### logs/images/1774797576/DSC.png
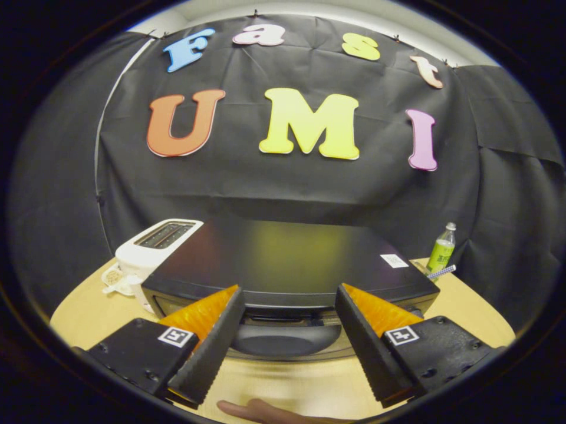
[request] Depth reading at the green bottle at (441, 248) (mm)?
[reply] Approx. 356 millimetres
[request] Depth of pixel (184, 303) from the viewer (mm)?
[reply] Approx. 140 millimetres
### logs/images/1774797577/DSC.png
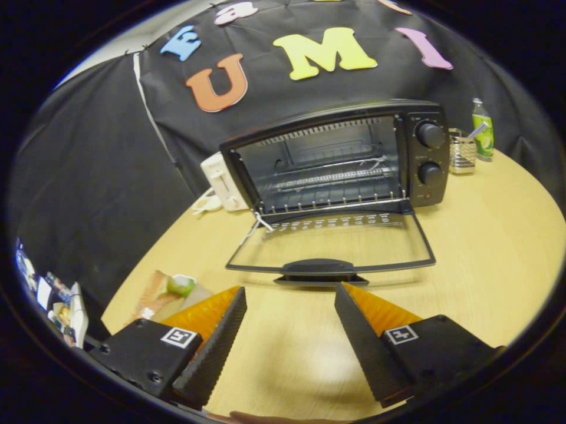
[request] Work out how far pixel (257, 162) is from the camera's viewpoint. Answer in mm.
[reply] Approx. 332 millimetres
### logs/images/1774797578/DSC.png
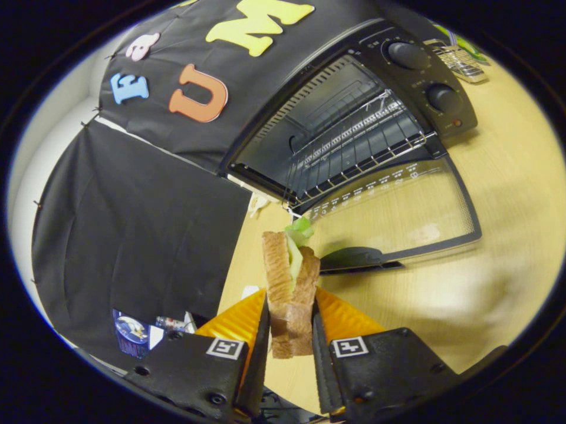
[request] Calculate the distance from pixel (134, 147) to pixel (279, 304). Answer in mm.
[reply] Approx. 1255 millimetres
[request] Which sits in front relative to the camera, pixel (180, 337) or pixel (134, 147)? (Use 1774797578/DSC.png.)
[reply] Pixel (180, 337)
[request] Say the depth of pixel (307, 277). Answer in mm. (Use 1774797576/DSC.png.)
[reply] Approx. 186 millimetres
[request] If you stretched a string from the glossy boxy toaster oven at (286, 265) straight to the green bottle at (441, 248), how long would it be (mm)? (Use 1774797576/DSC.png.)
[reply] Approx. 422 millimetres
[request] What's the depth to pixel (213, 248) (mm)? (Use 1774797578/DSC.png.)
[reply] Approx. 1060 millimetres
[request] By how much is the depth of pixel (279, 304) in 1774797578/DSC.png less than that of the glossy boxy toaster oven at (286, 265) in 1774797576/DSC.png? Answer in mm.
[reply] 105 millimetres
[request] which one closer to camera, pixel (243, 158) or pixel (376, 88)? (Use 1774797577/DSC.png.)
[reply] Pixel (243, 158)
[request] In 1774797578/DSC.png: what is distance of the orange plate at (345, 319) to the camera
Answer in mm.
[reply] Approx. 90 millimetres
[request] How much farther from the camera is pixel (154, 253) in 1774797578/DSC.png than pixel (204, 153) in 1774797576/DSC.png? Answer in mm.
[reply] 334 millimetres
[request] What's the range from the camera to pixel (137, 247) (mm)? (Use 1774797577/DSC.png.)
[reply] Approx. 815 millimetres
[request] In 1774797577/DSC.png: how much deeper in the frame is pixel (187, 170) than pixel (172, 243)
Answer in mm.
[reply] Approx. 461 millimetres
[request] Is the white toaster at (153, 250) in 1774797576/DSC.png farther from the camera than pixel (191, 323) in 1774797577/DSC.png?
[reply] Yes
